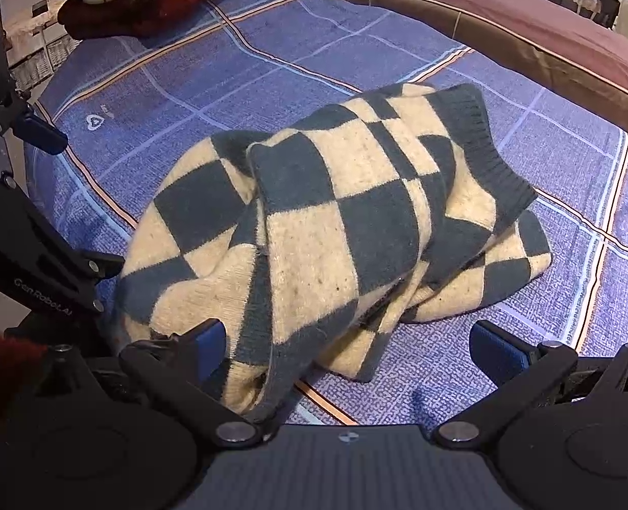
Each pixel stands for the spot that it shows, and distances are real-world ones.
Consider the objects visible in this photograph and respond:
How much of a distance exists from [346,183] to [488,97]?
0.38 meters

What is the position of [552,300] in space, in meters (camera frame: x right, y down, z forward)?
(0.206, 0.043, 0.284)

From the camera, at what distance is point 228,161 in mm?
250

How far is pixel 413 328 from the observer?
27.2 centimetres

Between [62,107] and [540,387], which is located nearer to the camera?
[540,387]

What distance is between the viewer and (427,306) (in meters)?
0.27

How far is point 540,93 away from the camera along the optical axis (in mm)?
470

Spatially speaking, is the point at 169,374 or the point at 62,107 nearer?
the point at 169,374

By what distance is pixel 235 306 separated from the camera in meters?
0.17

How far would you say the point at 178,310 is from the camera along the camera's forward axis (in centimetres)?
17.4

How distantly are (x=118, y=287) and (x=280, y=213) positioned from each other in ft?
0.37

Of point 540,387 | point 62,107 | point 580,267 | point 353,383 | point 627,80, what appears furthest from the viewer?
point 627,80

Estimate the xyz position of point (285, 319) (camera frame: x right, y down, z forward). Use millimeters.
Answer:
(-13, 29, 173)

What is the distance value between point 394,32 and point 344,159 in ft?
1.57

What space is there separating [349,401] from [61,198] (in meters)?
0.34

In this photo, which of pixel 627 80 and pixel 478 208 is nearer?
pixel 478 208

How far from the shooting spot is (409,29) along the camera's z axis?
1.850 ft

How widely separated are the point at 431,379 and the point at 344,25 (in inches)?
22.91

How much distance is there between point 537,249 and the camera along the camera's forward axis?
0.964ft

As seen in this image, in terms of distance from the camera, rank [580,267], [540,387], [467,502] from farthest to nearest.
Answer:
1. [580,267]
2. [540,387]
3. [467,502]

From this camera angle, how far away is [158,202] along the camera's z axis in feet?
0.78

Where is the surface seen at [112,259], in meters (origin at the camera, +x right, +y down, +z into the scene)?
(-0.127, 0.004, 0.216)
